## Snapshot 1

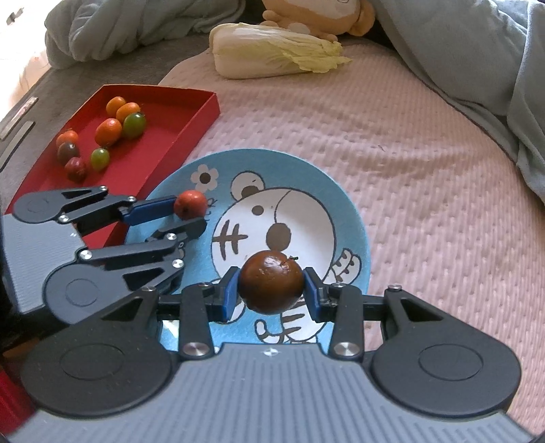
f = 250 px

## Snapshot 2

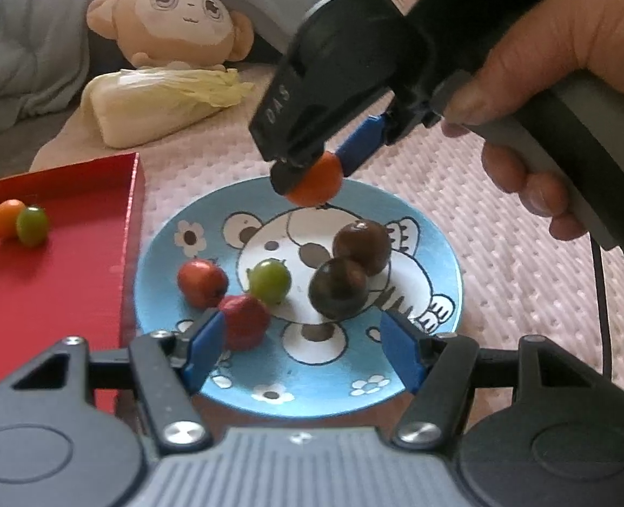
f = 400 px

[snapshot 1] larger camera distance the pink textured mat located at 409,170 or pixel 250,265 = pink textured mat located at 409,170
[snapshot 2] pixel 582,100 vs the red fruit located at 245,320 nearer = pixel 582,100
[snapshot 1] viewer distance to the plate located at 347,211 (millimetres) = 204
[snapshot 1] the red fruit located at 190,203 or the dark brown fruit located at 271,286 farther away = red fruit
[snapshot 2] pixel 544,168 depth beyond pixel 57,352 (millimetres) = 39
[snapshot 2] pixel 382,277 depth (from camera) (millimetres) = 273
